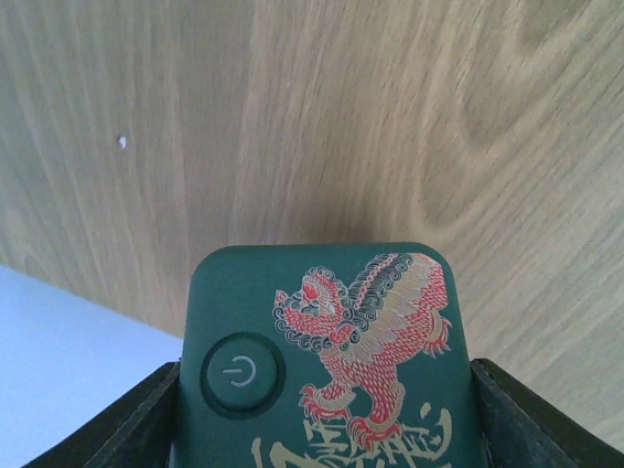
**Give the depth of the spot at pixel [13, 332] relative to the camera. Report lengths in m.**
About 0.251 m from the camera.

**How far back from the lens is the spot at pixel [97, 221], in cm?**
Approximately 17.0 cm.

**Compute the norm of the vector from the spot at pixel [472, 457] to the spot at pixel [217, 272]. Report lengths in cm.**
roughly 6.0 cm

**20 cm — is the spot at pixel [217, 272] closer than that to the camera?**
yes

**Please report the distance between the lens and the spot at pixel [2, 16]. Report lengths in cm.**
Approximately 12.1 cm.

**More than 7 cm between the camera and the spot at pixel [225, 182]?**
yes

